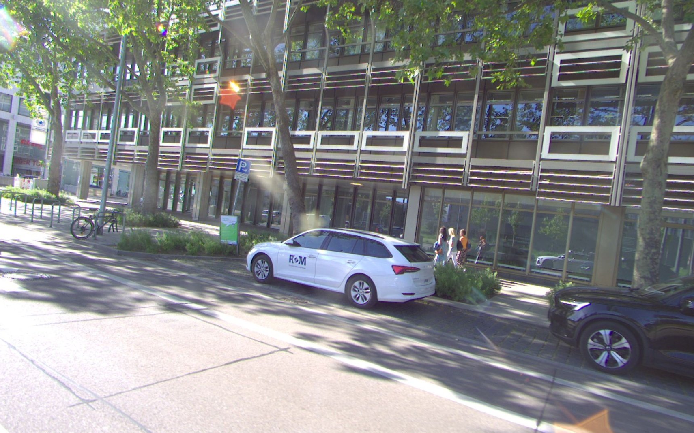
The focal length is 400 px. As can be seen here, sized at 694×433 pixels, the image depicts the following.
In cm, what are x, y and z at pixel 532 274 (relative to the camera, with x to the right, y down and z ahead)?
(708, 214, 1505)

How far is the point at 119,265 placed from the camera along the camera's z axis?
9220mm

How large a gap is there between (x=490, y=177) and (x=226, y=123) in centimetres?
1706

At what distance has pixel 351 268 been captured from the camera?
8.01m

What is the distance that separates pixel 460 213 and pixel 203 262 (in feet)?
53.1

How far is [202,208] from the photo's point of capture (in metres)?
26.0

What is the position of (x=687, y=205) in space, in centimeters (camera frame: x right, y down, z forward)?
(1101, -36, 1268)

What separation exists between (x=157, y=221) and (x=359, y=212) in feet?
41.2

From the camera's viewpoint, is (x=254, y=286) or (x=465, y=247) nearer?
(x=254, y=286)

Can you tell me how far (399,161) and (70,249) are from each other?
11831mm

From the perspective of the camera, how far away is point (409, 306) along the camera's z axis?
8.65m

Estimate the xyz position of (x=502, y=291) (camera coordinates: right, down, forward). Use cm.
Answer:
(470, 218, 1190)

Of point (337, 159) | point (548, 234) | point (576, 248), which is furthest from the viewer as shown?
point (548, 234)

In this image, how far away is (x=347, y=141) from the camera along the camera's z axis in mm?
19741

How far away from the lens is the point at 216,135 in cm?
2515

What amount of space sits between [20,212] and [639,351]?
74.4 feet

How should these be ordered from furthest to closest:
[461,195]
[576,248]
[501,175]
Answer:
[461,195] → [501,175] → [576,248]

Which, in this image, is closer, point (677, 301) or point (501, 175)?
point (677, 301)

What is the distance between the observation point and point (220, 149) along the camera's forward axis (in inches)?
965

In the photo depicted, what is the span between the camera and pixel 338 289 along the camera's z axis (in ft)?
26.8

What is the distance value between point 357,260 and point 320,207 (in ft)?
54.5

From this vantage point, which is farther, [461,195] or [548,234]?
[548,234]

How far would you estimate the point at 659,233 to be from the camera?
327 inches
